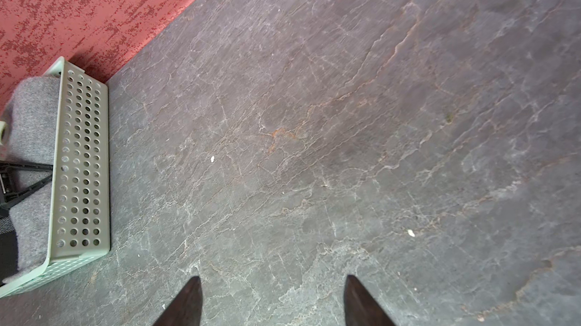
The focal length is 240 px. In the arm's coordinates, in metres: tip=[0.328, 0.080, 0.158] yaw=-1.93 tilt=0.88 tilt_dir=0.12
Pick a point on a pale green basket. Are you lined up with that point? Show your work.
Pale green basket: at (82, 168)
Spot straight below the gripper: (349, 260)
Offset right in the image ≈ -0.387 m
Offset up in the image ≈ 0.110 m
Image right, in the arm's axes = (cos(yaw), sin(yaw)) = (cos(-1.93), sin(-1.93)) = (-0.352, -0.936)
Image up, in the arm's axes = (-sin(yaw), cos(yaw)) = (0.936, -0.352)
Move = offset right * image right + offset up * image up = -0.387 * (-0.352, -0.936) + 0.110 * (0.936, -0.352) = (0.239, 0.324) m
Goal = tip + move = (0.328, 0.080) + (0.239, 0.324) = (0.567, 0.404) m
Length of the move = sqrt(0.239^2 + 0.324^2) = 0.403 m
Lined up (within 0.02 m)? 0.403 >= 0.02, so no
